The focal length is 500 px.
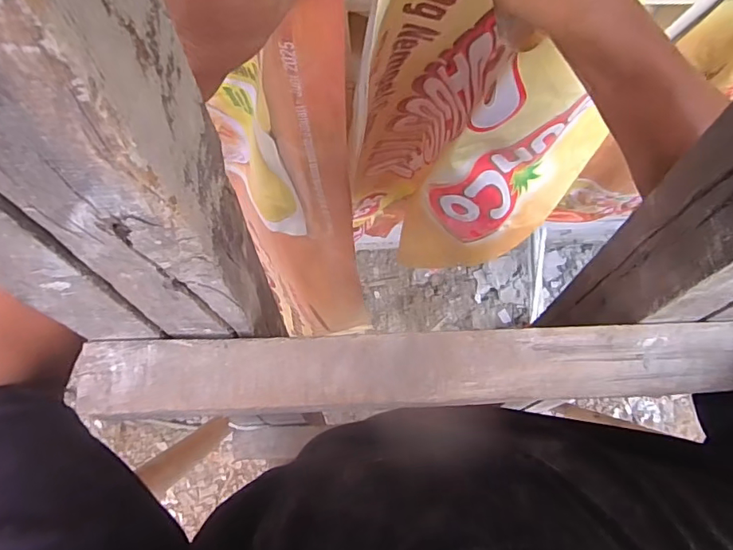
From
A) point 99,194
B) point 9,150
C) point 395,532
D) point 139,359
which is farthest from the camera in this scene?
point 139,359

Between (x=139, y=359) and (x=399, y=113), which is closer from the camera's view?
(x=139, y=359)

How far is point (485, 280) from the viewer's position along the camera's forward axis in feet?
7.568

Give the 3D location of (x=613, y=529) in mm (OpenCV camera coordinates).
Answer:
(106, 109, 207)

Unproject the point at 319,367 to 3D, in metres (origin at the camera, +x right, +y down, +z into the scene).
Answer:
(-0.026, 0.051, 0.274)

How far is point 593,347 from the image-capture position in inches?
11.06

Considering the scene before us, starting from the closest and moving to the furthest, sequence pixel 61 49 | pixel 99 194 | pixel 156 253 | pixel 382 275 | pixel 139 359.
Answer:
pixel 61 49
pixel 99 194
pixel 156 253
pixel 139 359
pixel 382 275

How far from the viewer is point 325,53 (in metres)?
0.370

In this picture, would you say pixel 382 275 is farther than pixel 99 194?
Yes

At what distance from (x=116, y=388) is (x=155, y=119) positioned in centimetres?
17.3

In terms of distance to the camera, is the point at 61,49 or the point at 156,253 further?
the point at 156,253

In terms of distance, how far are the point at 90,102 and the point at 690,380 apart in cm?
31.9

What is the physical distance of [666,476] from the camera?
0.244 metres

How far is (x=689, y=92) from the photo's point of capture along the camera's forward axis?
0.280 metres

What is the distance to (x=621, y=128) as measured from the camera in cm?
31.6

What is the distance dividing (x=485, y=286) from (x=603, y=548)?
7.093 feet

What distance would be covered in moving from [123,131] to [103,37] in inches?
0.84

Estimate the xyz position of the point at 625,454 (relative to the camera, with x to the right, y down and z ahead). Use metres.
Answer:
(0.145, 0.100, 0.271)

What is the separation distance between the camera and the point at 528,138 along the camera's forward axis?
0.489m

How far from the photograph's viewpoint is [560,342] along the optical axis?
282 mm

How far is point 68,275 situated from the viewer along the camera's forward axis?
202 mm

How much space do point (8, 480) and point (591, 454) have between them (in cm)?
29.5

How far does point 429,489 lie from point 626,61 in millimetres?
249
